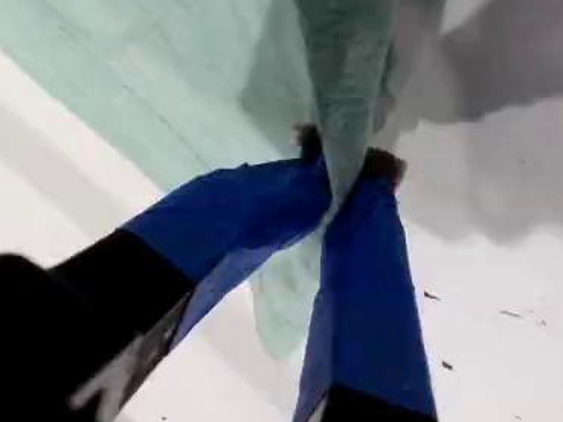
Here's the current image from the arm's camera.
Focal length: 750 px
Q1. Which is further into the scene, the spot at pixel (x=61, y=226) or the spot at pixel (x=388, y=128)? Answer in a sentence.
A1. Of the spot at pixel (x=61, y=226) and the spot at pixel (x=388, y=128), the one farther from the camera is the spot at pixel (x=61, y=226).

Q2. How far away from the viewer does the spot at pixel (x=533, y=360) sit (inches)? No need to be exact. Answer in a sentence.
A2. By my estimate, the spot at pixel (x=533, y=360) is 7 inches from the camera.

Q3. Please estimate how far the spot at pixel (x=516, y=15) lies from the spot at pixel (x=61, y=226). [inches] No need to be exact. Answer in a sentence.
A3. The distance of the spot at pixel (x=516, y=15) from the spot at pixel (x=61, y=226) is about 10 inches.

